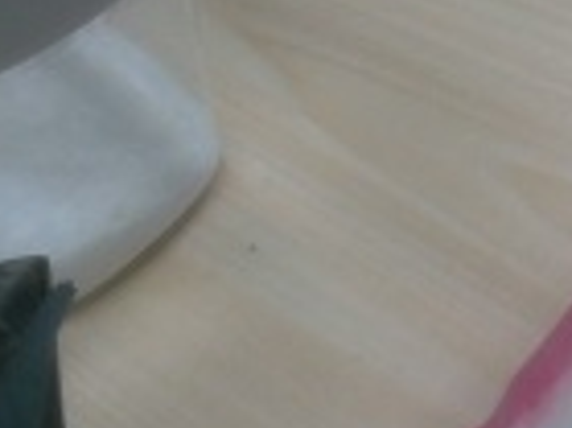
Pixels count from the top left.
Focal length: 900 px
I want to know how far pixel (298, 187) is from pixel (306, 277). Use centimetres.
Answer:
about 2.7 cm
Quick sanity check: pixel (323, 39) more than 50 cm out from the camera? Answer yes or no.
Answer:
no
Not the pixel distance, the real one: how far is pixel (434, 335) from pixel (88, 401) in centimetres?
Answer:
about 7.4 cm
